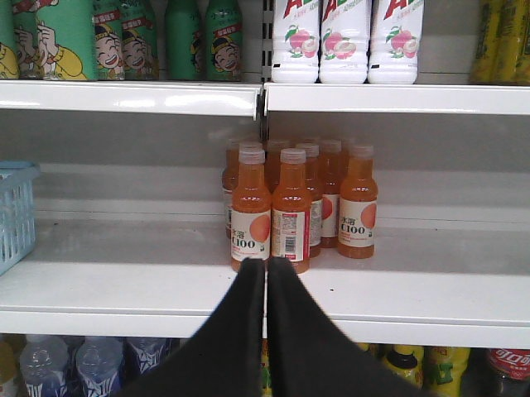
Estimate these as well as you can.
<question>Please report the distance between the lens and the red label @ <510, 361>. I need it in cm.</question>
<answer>69.9</answer>
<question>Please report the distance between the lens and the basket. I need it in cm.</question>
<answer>65.3</answer>
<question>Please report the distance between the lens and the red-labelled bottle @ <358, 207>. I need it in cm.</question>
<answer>68.7</answer>
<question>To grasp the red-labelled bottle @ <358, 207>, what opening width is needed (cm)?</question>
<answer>5.9</answer>
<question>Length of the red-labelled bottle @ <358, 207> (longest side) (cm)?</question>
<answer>19.4</answer>
